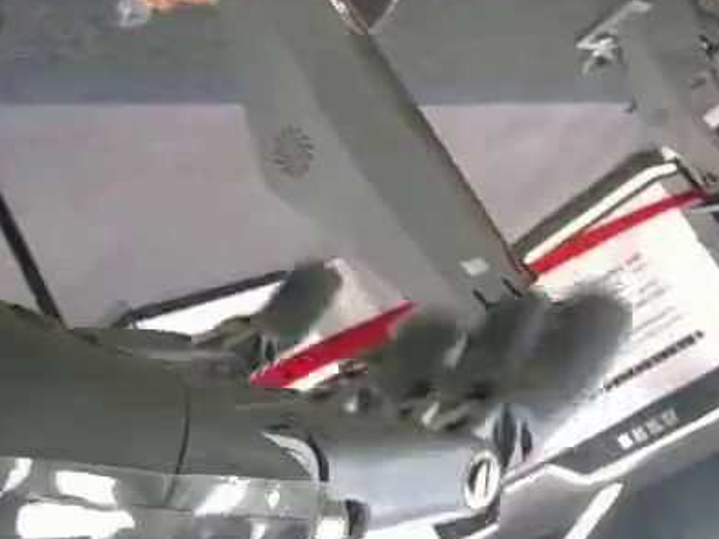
I want to know how far point 247,293 is from the camera. A rough figure will do. Say it as you would aloud.

three hundred ninety-five centimetres

Need depth of point 552,514 from the camera. A rough figure will do. Say it as you would aloud.

seven hundred twenty centimetres

Estimate how far from the lens point 471,221 is. A rough figure will do. Say it as you would aloud.

one hundred forty centimetres

How far off is point 651,170 from whoever took this picture? A rough figure will do. Say it as you would aloud.

six hundred five centimetres

Tell me how far into the scene point 662,455 sits, measured from the camera. A rough figure will do. Say it as you would aloud.

six hundred sixty-six centimetres

How far back from the lens is point 697,300? A rough figure will do. Say it as you would aloud.

six hundred forty-three centimetres

